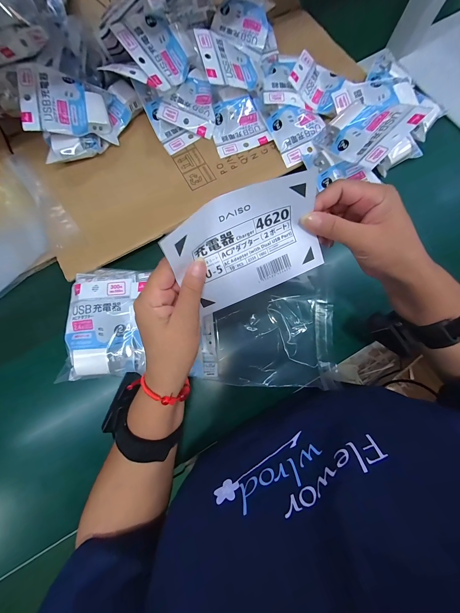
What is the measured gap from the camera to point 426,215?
0.52 metres

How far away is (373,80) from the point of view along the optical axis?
408 millimetres

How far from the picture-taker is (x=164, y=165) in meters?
0.41

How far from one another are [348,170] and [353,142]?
0.127 ft

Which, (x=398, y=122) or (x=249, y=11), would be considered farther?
(x=249, y=11)

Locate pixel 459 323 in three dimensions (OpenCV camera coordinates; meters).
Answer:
(0.243, 0.018, 0.255)

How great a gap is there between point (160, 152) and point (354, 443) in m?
0.49

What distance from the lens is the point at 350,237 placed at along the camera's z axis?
22.6 centimetres

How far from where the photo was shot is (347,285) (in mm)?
378

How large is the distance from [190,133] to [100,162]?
0.16m

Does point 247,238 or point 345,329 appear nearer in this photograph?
point 247,238

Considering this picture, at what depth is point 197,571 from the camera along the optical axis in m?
0.17

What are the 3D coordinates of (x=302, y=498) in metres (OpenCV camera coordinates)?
(0.057, 0.152, 0.191)

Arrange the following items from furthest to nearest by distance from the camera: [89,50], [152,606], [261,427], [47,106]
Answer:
[89,50]
[47,106]
[261,427]
[152,606]

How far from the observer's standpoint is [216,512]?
0.648 feet

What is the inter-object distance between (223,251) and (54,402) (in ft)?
3.88

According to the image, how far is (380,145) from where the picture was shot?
0.33 metres

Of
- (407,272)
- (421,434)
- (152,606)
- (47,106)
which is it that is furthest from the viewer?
(47,106)

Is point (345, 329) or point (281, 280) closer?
point (281, 280)

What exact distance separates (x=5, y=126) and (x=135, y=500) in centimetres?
63.5

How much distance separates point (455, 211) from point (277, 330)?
0.44m

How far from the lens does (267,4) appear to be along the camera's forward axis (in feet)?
1.43

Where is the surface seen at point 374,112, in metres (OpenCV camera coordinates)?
(0.217, -0.293, 0.363)
